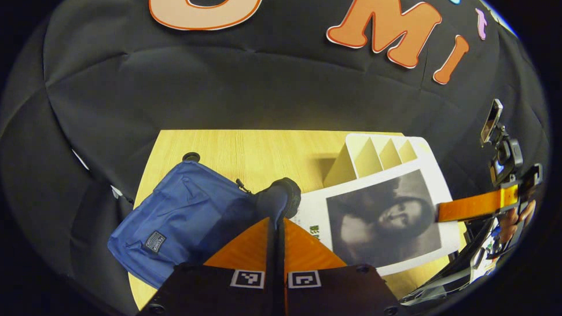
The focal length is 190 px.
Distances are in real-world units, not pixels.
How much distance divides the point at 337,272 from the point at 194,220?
12.61 inches

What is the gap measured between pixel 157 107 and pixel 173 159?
0.194m

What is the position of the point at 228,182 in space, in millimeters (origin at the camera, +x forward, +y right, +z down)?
(382, -112, 61)

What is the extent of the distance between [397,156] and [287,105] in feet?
1.224

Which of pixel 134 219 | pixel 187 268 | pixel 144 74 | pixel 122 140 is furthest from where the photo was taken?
pixel 122 140

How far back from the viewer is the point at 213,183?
0.368 meters

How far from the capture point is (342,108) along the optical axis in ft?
1.949

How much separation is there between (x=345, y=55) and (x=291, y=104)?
238 millimetres

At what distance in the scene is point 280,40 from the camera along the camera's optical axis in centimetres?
34.6

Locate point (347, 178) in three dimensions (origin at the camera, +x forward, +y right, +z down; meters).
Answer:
(0.412, 0.156, 0.056)

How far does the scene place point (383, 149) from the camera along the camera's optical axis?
1.583 ft

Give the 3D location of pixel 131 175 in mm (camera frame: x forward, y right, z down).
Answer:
(555, -590, 95)

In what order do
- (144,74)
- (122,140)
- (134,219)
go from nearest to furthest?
(134,219)
(144,74)
(122,140)

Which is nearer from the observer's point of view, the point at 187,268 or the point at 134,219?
the point at 187,268

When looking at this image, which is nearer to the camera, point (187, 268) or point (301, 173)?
point (187, 268)

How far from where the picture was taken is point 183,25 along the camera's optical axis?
0.265 meters

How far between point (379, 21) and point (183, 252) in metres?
0.713

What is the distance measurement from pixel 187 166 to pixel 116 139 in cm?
36.7

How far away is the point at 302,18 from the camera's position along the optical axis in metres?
0.292

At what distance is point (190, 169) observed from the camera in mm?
367

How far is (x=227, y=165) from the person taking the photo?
531mm

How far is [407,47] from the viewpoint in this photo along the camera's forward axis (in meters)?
0.347

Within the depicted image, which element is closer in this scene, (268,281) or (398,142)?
(268,281)
